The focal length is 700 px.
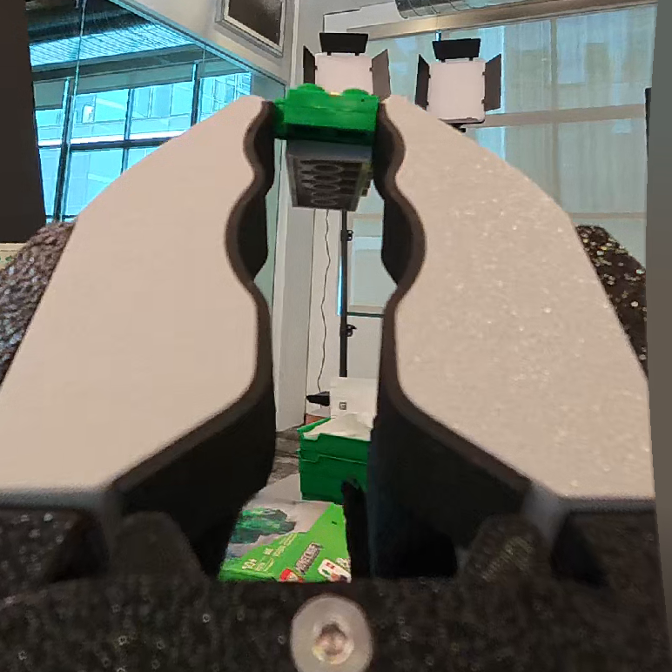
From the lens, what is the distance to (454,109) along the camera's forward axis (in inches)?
93.57

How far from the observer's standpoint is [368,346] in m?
4.972

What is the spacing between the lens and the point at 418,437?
0.247ft

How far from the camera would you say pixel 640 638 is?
0.058 meters

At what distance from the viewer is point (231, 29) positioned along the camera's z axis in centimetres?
415.7

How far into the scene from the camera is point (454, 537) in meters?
0.082

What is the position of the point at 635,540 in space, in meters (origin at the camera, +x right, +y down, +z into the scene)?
(0.025, 0.016, 0.067)

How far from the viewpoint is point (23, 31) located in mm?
635

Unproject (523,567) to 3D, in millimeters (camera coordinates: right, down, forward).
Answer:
(15, 17, 64)

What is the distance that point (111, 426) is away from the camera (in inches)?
2.86

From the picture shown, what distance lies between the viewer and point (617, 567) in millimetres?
65
